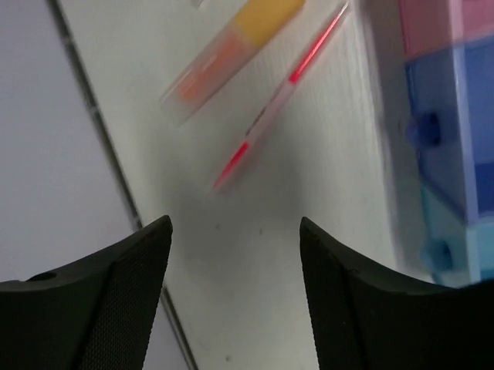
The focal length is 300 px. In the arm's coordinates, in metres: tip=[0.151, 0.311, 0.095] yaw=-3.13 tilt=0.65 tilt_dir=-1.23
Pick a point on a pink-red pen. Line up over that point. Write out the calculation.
Pink-red pen: pixel (272, 109)
Going straight down, the gripper lands at: (264, 184)
Error right in the image ≈ 0.005 m
Error up in the image ≈ 0.053 m
Image right, in the arm's axes = (cos(yaw), sin(yaw)) = (cos(-3.13), sin(-3.13)) = (-1.000, -0.012)
Image up, in the arm's axes = (-sin(yaw), cos(yaw)) = (0.012, -1.000)
Move = error right * image right + error up * image up = 0.005 * (-1.000, -0.012) + 0.053 * (0.012, -1.000) = (-0.004, -0.053) m
New position = tip + move = (0.151, 0.311) + (-0.004, -0.053) = (0.147, 0.258) m
Distance to move = sqrt((-0.004)^2 + (-0.053)^2) = 0.053 m
Lined up before moving (within 0.02 m)? 0.053 >= 0.02, so no
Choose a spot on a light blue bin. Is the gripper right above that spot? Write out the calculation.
Light blue bin: pixel (463, 240)
Going straight down, the gripper lands at: (264, 184)
Error right in the image ≈ 0.105 m
Error up in the image ≈ -0.002 m
Image right, in the arm's axes = (cos(yaw), sin(yaw)) = (cos(-3.13), sin(-3.13)) = (-1.000, -0.012)
Image up, in the arm's axes = (-sin(yaw), cos(yaw)) = (0.012, -1.000)
Move = error right * image right + error up * image up = 0.105 * (-1.000, -0.012) + (-0.002) * (0.012, -1.000) = (-0.105, 0.001) m
New position = tip + move = (0.151, 0.311) + (-0.105, 0.001) = (0.046, 0.312) m
Distance to move = sqrt((-0.105)^2 + 0.001^2) = 0.105 m
Lined up (within 0.02 m)? 0.105 >= 0.02, so no
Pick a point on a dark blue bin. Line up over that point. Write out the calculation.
Dark blue bin: pixel (448, 116)
Going straight down, the gripper lands at: (264, 184)
Error right in the image ≈ 0.092 m
Error up in the image ≈ 0.052 m
Image right, in the arm's axes = (cos(yaw), sin(yaw)) = (cos(-3.13), sin(-3.13)) = (-1.000, -0.012)
Image up, in the arm's axes = (-sin(yaw), cos(yaw)) = (0.012, -1.000)
Move = error right * image right + error up * image up = 0.092 * (-1.000, -0.012) + 0.052 * (0.012, -1.000) = (-0.091, -0.053) m
New position = tip + move = (0.151, 0.311) + (-0.091, -0.053) = (0.060, 0.258) m
Distance to move = sqrt((-0.091)^2 + (-0.053)^2) = 0.105 m
Lined up before moving (within 0.02 m)? 0.105 >= 0.02, so no
